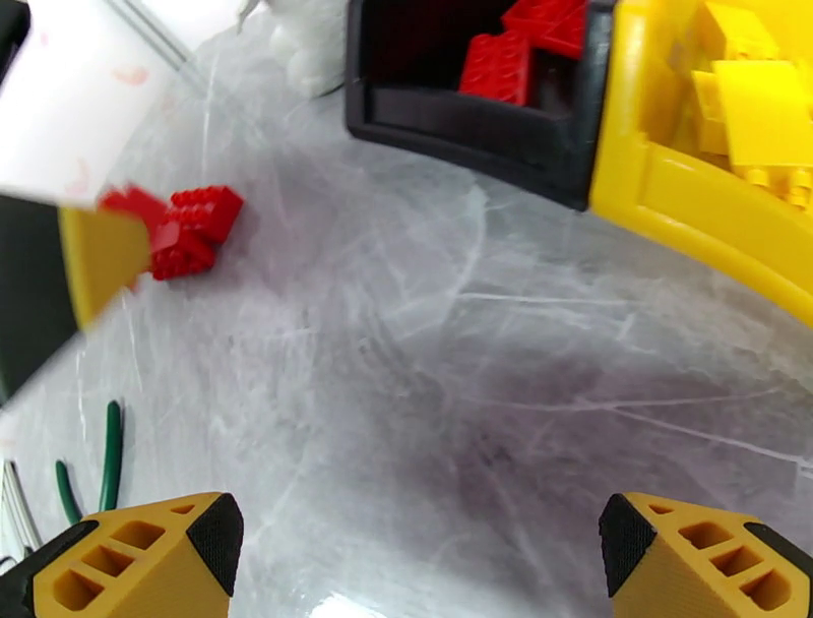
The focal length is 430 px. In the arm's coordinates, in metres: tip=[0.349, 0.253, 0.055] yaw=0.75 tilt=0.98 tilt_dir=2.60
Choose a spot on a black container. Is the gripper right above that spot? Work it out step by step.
Black container: pixel (408, 46)
Going straight down, the gripper lands at: (479, 516)
Error right in the picture ≈ -0.005 m
Error up in the picture ≈ 0.195 m
Picture right, in the arm's axes = (cos(yaw), sin(yaw)) = (cos(0.75), sin(0.75)) = (0.732, 0.682)
Picture up, in the arm's axes = (-sin(yaw), cos(yaw)) = (-0.682, 0.732)
Move = error right × picture right + error up × picture up = -0.005 × (0.732, 0.682) + 0.195 × (-0.682, 0.732) = (-0.137, 0.139) m
New position = tip + move = (0.349, 0.253) + (-0.137, 0.139) = (0.212, 0.392) m
Length of the move = √((-0.137)² + 0.139²) = 0.195 m
Lined up (within 0.02 m)? 0.195 ≥ 0.02, so no
